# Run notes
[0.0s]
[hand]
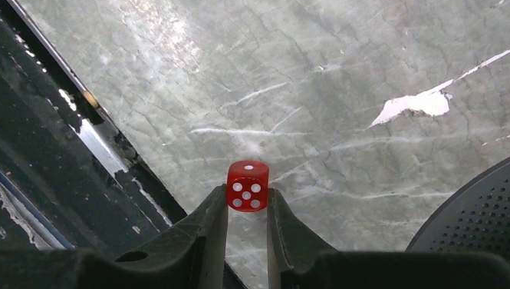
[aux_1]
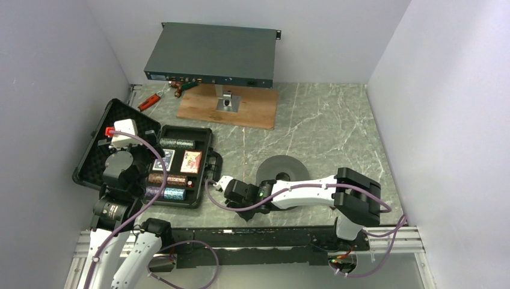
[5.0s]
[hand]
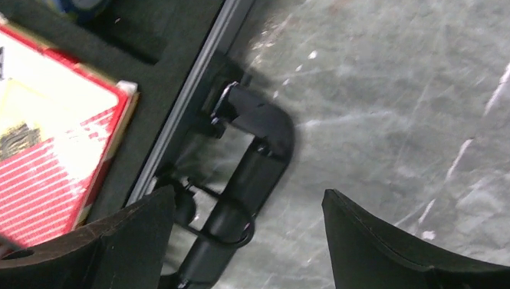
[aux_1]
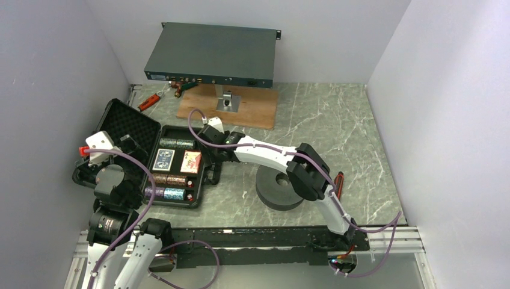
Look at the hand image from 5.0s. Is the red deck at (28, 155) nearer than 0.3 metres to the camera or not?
yes
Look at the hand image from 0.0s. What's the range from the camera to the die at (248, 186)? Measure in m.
0.143 metres
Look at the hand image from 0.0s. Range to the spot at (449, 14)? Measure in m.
0.129 metres
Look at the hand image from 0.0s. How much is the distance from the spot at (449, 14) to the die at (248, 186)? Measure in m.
0.105 metres
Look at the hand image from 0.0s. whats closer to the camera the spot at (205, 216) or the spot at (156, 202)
the spot at (205, 216)
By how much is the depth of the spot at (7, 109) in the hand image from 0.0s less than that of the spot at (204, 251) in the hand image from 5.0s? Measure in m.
0.029 metres
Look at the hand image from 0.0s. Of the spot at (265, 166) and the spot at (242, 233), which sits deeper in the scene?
the spot at (242, 233)
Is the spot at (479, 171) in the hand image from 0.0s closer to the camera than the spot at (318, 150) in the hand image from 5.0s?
yes
